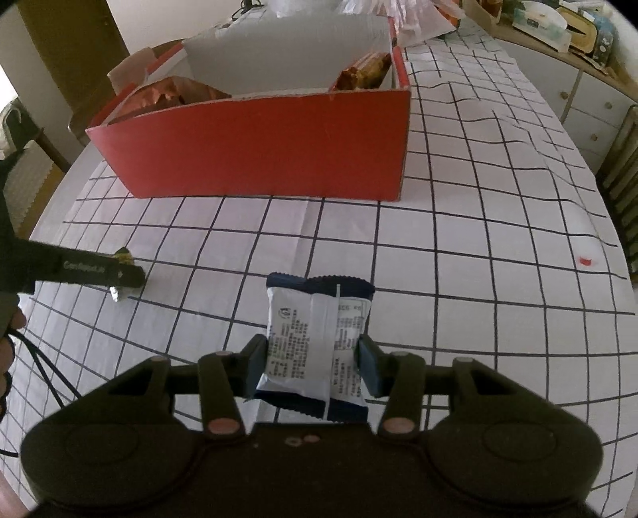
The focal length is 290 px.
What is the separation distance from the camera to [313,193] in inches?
9.83

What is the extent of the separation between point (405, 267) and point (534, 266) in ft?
0.377

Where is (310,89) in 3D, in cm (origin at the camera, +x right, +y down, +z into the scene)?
(-1.1, -22.6, 35.2)

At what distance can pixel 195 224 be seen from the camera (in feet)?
0.837

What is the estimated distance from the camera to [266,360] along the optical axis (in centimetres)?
13.1

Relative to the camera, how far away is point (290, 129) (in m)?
0.184

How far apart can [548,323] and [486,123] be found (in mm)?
236

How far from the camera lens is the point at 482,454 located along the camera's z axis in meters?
0.041

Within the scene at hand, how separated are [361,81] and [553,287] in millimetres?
226

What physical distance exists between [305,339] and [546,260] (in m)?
0.213

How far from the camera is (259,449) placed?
4.8 centimetres

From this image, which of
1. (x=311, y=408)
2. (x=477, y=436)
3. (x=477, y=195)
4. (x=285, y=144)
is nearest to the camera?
(x=477, y=436)

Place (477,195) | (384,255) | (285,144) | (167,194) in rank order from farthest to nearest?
(167,194), (477,195), (384,255), (285,144)

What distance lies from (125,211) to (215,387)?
0.297 meters

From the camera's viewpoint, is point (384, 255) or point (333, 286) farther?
point (384, 255)

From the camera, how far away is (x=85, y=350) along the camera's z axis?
0.660 feet

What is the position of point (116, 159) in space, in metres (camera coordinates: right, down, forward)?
(-0.193, -0.098, 0.226)

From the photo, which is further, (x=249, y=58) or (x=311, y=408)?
(x=249, y=58)

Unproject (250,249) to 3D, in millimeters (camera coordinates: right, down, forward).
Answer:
(-54, -8, 234)

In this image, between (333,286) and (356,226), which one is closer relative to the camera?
(333,286)

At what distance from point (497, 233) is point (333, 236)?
0.459 feet

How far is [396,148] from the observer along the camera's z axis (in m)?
0.190

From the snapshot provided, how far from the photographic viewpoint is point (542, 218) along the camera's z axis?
8.65 inches
